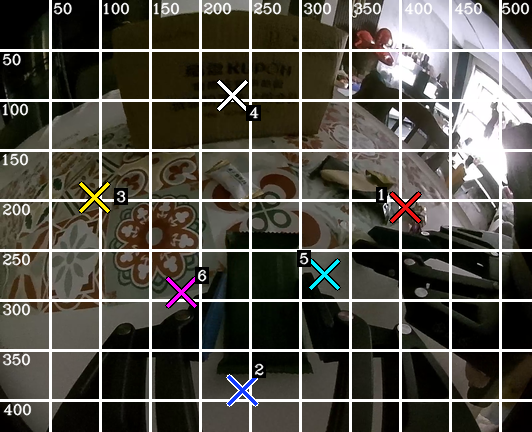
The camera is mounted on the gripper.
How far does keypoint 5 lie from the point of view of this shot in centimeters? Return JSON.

{"estimate_cm": 13.9}

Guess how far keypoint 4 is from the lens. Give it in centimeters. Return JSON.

{"estimate_cm": 16.9}

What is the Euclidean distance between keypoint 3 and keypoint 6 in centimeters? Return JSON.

{"estimate_cm": 14.4}

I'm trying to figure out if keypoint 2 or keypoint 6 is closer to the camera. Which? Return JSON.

{"estimate": "keypoint 2"}

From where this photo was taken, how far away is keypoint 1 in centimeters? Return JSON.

{"estimate_cm": 19.3}

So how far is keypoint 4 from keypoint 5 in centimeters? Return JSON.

{"estimate_cm": 18.1}

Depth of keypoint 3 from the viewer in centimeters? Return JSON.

{"estimate_cm": 15.4}

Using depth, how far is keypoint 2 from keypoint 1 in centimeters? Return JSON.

{"estimate_cm": 23.3}

